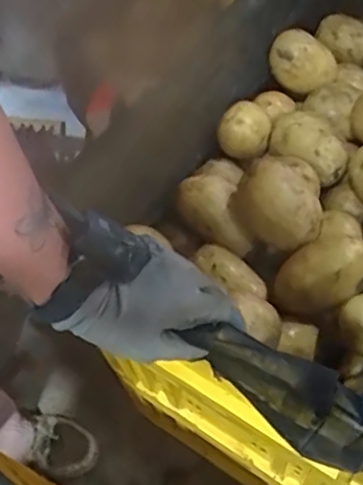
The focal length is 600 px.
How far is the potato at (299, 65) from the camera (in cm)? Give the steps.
Edge pixels: (268, 61), (336, 61)
True span ≈ 9.2 cm
Apparent span = 336 − 268 = 68 px
Depth = focal length × true span ÷ apparent span = 600 × 9.2 ÷ 68 = 81.2 cm
